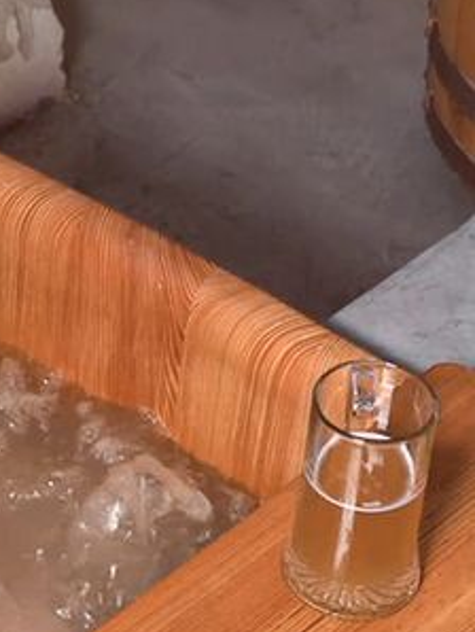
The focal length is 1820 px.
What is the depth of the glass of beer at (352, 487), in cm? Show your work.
Opposite edges: (374, 358), (347, 615)
Actual size ≈ 20.4 cm
Apparent size = sqrt((374 - 347)^2 + (615 - 358)^2) = 258 px
Depth = focal length * actual size / apparent size = 1820 * 20.4 / 258 = 143.9 cm
